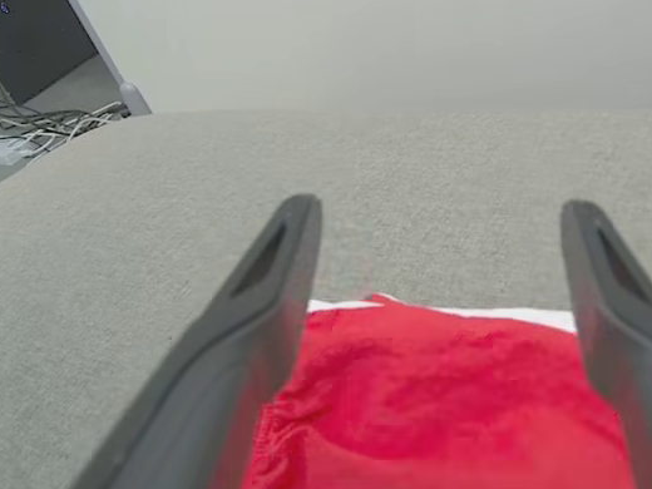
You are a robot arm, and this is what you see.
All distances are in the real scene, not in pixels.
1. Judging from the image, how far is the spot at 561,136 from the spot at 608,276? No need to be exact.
29 cm.
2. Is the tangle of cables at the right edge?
No, the tangle of cables is at the upper left.
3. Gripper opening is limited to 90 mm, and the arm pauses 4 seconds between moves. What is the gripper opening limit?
The gripper opening is limited to 90 mm.
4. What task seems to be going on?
The gripper seems to be handling a piece of red fabric, perhaps to pick it up or fold it.
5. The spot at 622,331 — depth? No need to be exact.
7 cm.
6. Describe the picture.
Two dark gripper fingers reach over red fabric with a white edge on a gray textured surface, with a pale wall behind and cables at the upper left.
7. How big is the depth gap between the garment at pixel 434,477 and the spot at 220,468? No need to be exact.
10 cm.
